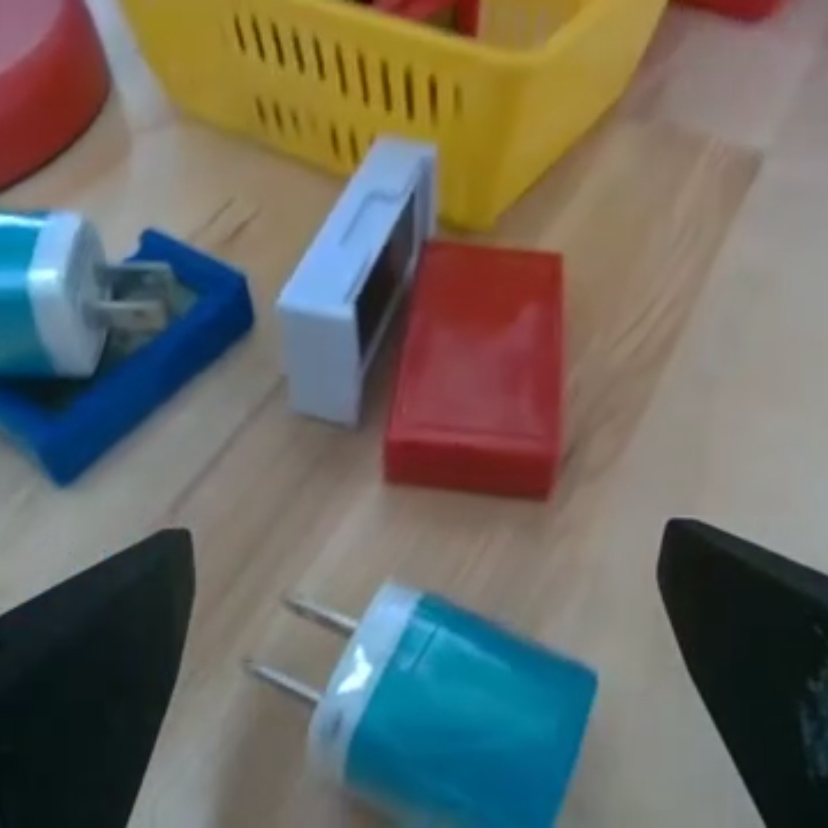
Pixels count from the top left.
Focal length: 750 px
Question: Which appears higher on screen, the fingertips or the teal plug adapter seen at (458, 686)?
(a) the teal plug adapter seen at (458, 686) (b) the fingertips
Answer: b

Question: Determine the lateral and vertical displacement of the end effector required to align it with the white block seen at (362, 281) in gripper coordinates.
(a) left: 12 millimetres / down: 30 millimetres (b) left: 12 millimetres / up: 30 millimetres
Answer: b

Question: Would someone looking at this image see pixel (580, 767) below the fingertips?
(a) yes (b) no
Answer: a

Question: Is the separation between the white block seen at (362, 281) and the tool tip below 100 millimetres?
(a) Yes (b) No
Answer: a

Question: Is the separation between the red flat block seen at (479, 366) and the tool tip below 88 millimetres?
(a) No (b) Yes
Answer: b

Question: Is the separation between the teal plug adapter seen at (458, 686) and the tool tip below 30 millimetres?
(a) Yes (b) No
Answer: a

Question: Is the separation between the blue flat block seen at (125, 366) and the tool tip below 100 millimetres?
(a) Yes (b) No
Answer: a

